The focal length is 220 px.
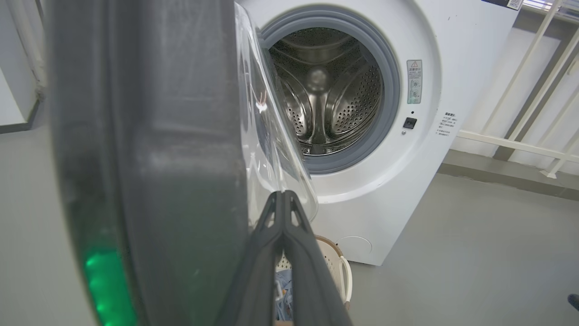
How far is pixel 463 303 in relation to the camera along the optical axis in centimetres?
59.9

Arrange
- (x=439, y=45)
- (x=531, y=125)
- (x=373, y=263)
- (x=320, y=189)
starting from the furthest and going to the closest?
(x=531, y=125), (x=373, y=263), (x=320, y=189), (x=439, y=45)

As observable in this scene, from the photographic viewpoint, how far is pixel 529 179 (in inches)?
46.90

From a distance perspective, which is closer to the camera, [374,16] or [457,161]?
[374,16]

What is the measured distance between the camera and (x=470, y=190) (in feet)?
3.677

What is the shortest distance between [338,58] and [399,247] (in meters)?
0.644

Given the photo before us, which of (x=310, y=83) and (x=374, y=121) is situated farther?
(x=310, y=83)

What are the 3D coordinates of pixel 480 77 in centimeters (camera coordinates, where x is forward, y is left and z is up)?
(37.3, -32.9, 14.1)

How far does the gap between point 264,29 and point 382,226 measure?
20.43 inches

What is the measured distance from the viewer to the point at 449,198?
1.033 m

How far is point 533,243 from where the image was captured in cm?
83.3

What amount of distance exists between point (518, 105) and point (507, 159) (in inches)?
14.59

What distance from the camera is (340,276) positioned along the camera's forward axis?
48.5 cm

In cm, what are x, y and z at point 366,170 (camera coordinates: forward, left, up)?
(51.2, -17.7, -2.7)

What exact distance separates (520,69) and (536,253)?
86.5 centimetres

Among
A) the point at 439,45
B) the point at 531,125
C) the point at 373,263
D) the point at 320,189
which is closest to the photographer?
the point at 439,45

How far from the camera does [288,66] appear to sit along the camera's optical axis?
2.362 ft

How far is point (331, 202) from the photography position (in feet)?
1.806

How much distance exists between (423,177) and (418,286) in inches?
14.30

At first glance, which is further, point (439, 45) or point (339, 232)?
point (339, 232)

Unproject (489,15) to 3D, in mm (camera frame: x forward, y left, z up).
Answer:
(329, -312, 226)

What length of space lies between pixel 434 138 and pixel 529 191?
4.281 ft

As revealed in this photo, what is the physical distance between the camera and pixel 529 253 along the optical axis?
787 mm
